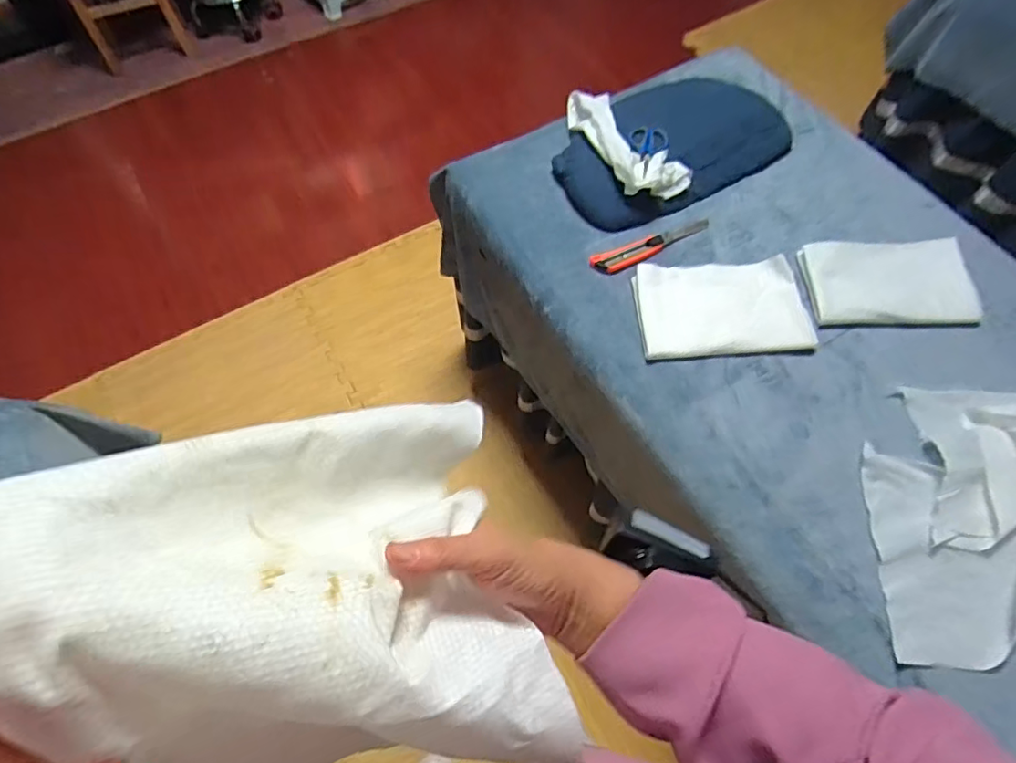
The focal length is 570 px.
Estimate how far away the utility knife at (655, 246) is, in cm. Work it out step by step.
Opposite edges: (590, 266), (707, 226)
Actual span parallel to the image plane: about 20.1 cm
Apparent span = sqrt((707 - 590)^2 + (266 - 226)^2) = 124 px
Depth = focal length * actual span / apparent span = 570 * 20.1 / 124 = 92.4 cm
